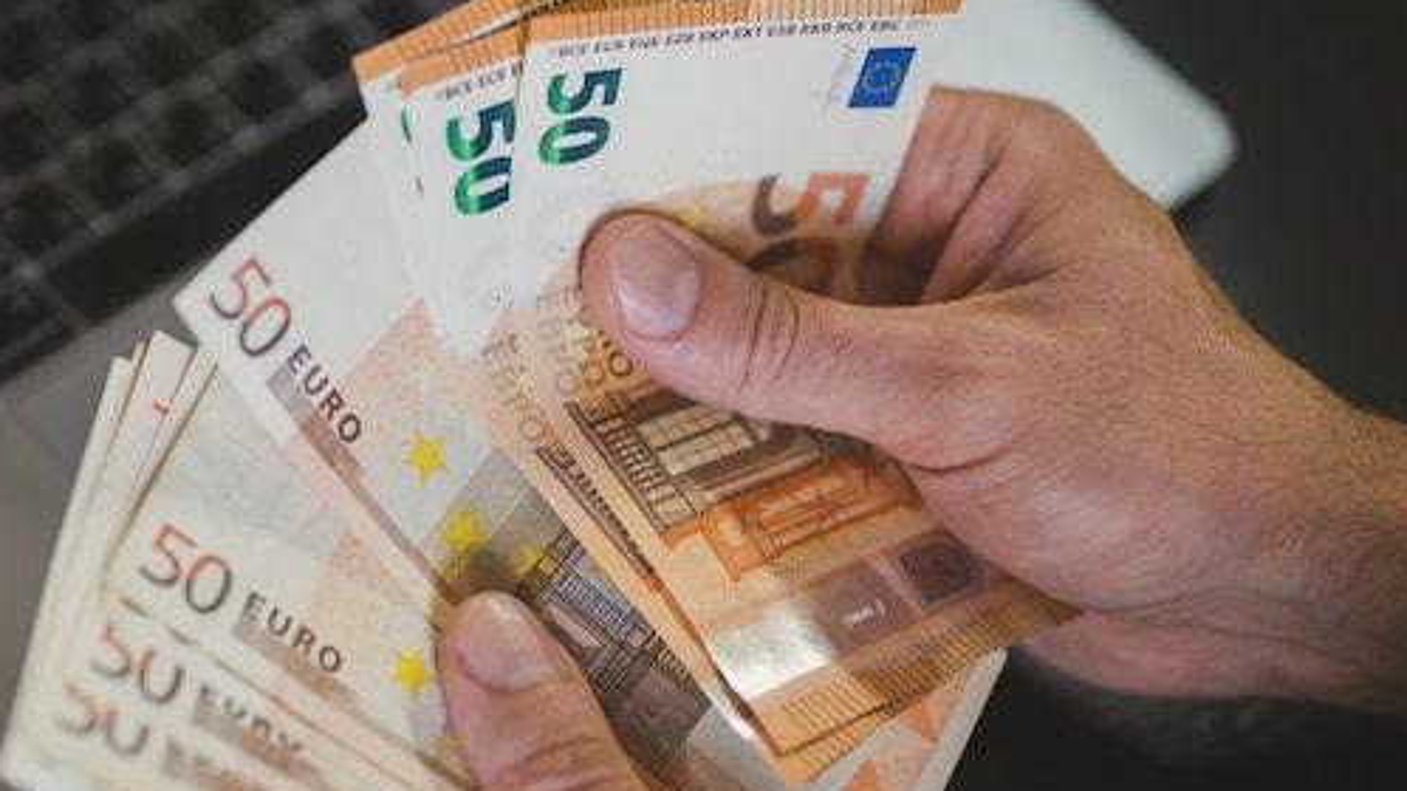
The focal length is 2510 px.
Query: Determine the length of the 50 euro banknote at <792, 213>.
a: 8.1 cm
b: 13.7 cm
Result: b
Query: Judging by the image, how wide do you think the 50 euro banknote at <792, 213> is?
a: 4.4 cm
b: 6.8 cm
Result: b
